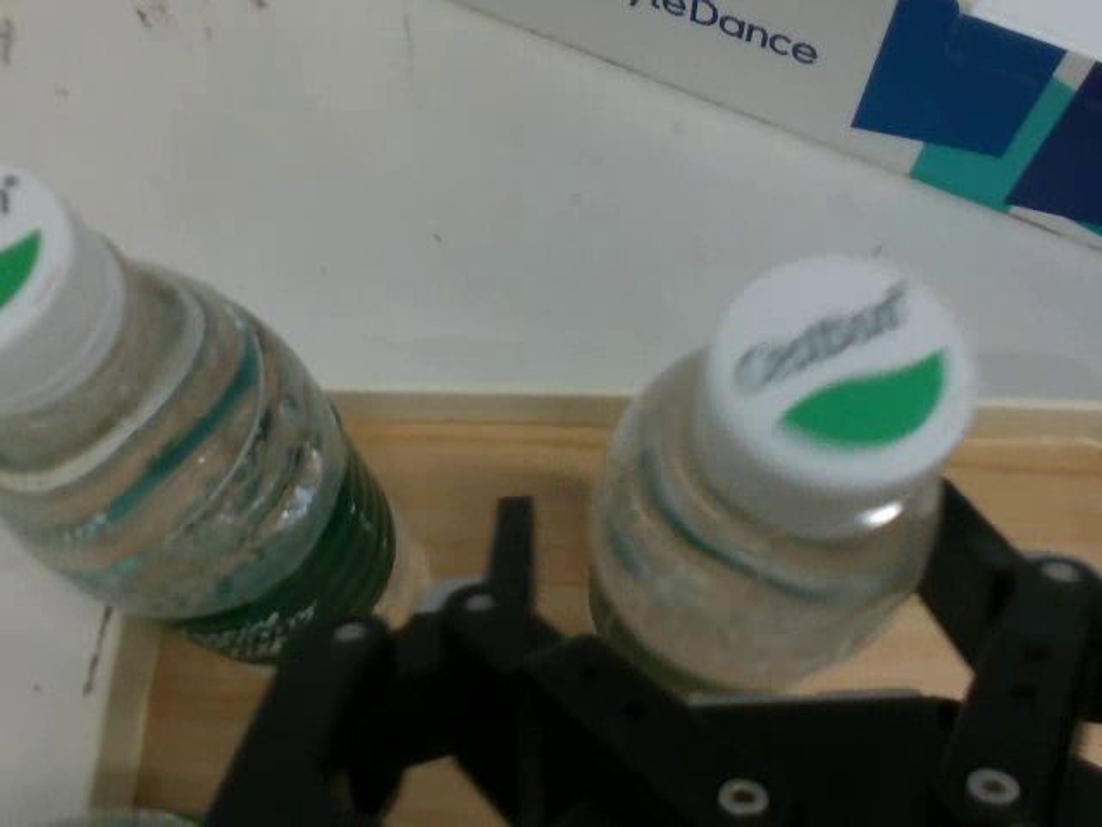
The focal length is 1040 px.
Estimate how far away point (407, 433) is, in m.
0.345
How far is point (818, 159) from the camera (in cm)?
38.2
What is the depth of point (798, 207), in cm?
37.6
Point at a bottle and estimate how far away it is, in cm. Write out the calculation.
Location: (181, 472)
Opposite edges: (80, 587), (251, 316)
Apparent size = √((251 - 80)² + (587 - 316)²) = 320 px
Physical size ≈ 5.9 cm
Depth = focal length × physical size / apparent size = 1040 × 5.9 / 320 = 19.2 cm
